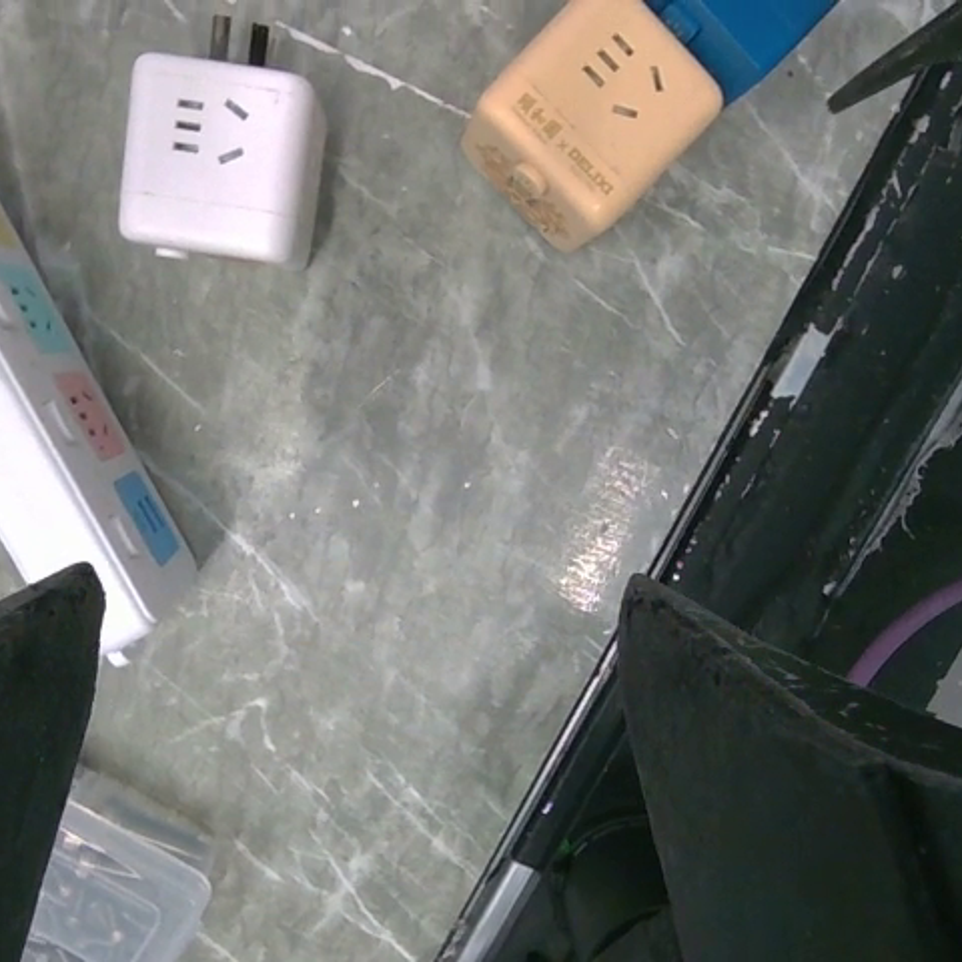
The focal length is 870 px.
Which side edge, right or left, would the white cube socket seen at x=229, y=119 leave the frame through if it took the longest horizontal path out?
A. left B. right
B
Moving the white cube socket away from the photo's centre by pushing: which side is the pusher on, left or right?
A. right B. left
A
In the camera view, which side of the beige cube adapter, right or left, faces toward the gripper?
A. right B. left
B
